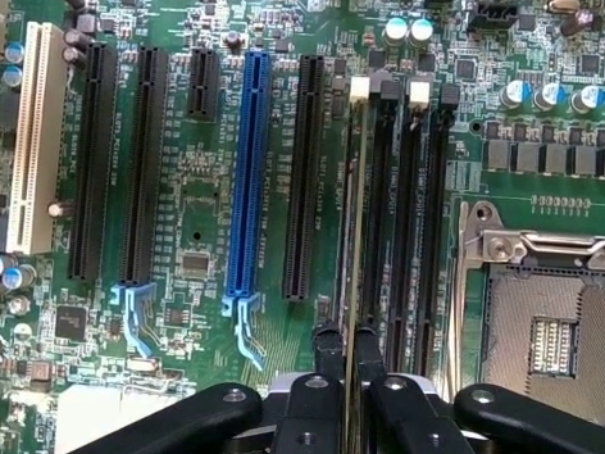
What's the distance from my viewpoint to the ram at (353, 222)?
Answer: 188 mm
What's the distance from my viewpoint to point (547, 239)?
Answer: 183 mm
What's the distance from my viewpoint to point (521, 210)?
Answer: 186 mm
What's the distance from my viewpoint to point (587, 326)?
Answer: 183 mm
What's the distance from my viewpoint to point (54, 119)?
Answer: 190 mm
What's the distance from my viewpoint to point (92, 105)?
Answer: 187 mm
